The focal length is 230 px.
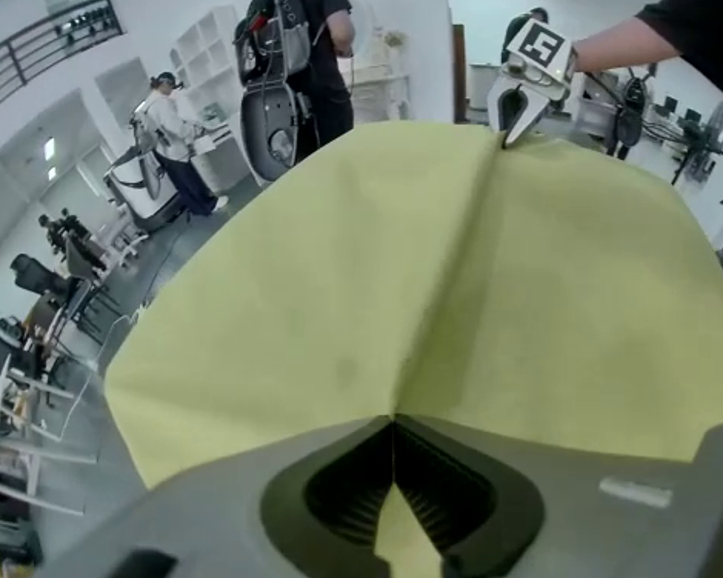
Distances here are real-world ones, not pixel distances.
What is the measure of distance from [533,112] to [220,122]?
2879 mm

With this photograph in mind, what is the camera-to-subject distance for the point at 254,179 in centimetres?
256.0

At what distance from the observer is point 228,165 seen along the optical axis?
2.461 meters

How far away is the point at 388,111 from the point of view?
57.39 inches

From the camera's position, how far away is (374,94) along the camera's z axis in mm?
1390

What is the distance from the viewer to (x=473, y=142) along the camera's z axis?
13.58 inches

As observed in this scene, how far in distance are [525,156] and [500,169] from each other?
75mm

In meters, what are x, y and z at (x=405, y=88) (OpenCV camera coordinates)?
(0.309, -1.614, 1.530)

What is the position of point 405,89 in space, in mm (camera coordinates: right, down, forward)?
(310, -1602, 1536)

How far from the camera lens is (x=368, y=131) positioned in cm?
45.6

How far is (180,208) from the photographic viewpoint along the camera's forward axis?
2.619m

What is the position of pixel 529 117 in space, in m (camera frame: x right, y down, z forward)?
(0.228, -0.249, 0.238)

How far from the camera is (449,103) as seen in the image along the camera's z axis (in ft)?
5.147

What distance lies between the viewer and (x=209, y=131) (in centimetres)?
191.2
